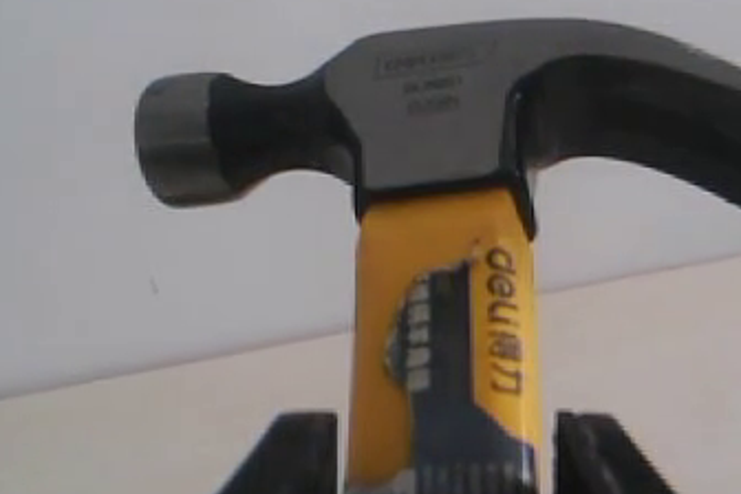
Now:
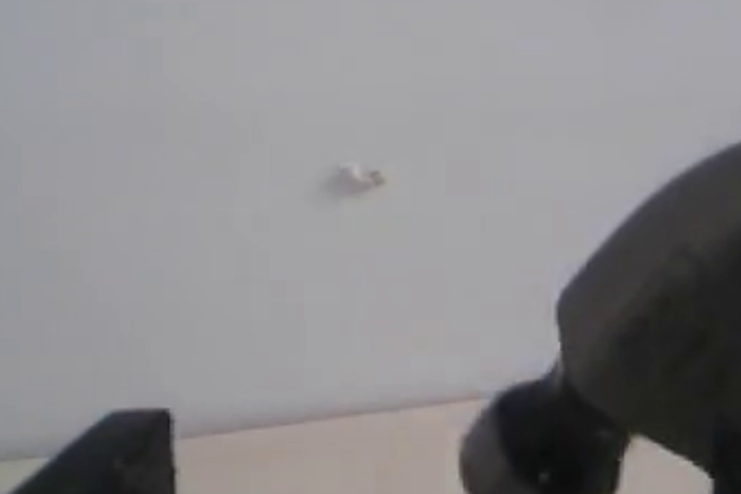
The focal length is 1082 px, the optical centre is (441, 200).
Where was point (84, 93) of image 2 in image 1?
out of view
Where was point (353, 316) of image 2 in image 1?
out of view
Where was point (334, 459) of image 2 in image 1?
out of view
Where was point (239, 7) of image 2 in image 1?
out of view
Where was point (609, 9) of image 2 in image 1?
out of view
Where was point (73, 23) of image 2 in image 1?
out of view
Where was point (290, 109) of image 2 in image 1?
out of view
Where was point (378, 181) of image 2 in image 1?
out of view
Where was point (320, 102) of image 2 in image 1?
out of view
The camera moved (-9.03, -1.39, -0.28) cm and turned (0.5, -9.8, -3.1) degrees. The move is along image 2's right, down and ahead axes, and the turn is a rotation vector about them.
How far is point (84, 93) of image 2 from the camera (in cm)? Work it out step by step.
Match in image 1: out of view, so can't triangulate
Depth ≈ 35.4 cm
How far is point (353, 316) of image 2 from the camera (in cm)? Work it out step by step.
Match in image 1: out of view, so can't triangulate
Depth ≈ 44.4 cm
